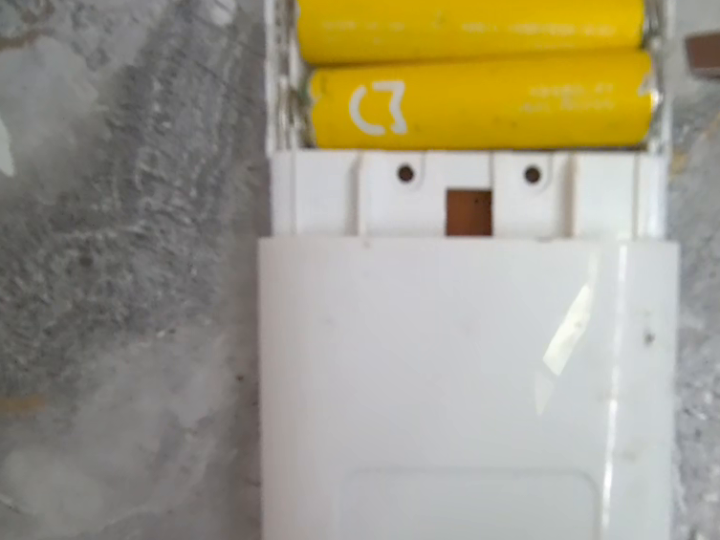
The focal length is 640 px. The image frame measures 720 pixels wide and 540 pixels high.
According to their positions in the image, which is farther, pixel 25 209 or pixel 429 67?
pixel 25 209

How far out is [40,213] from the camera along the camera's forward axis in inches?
4.04

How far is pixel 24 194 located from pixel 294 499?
5.8cm

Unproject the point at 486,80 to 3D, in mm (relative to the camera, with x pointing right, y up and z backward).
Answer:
(16, 21, -78)

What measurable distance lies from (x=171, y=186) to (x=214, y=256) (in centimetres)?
1.1

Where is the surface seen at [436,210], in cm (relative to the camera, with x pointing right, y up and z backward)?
(1.0, 0.7, -8.1)

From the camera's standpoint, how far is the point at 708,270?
0.289 ft

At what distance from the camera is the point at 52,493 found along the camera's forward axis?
0.102 m

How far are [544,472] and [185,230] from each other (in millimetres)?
60

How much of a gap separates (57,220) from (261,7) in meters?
0.041

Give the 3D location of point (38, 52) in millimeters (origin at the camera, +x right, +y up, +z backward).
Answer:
(-44, 28, -103)

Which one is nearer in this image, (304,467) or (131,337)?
(304,467)

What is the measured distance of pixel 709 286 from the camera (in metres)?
0.088

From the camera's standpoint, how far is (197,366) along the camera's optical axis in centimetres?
9.9

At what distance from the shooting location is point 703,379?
88mm

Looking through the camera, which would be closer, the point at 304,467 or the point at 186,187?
the point at 304,467

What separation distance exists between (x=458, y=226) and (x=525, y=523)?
35 mm

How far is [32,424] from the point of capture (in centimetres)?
10.3

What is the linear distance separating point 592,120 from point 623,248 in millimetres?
15

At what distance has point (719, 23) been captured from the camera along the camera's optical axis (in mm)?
88

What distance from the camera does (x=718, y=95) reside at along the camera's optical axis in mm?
88
